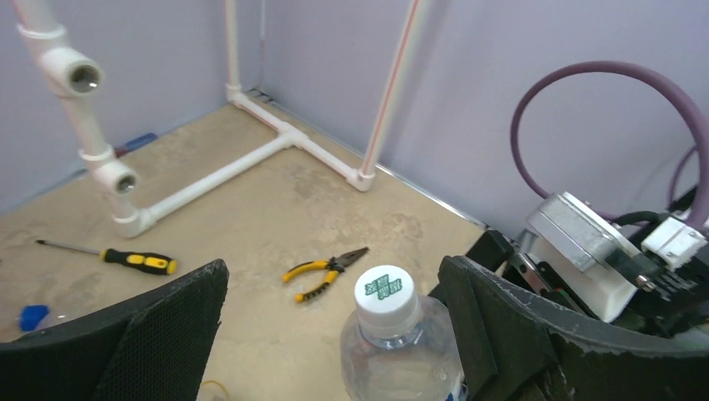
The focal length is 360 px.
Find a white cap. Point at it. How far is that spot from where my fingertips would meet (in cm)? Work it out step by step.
Where the fingertips would meet: at (340, 262), depth ≈ 14.8 cm
White cap: at (385, 291), depth ≈ 17.3 cm
Forward = object depth − fingertip depth = 17.3 − 14.8 = 2.5 cm
Right of the fingertips ≈ 2.0 cm
Down from the fingertips ≈ 1.8 cm
Straight-line distance = √(forward² + right² + down²) = √(2.5² + 2.0² + 1.8²) = 3.7 cm
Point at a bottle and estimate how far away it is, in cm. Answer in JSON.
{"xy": [400, 359], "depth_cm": 17.7}
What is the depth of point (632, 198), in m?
0.61
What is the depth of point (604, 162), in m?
0.60
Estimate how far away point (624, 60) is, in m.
0.51
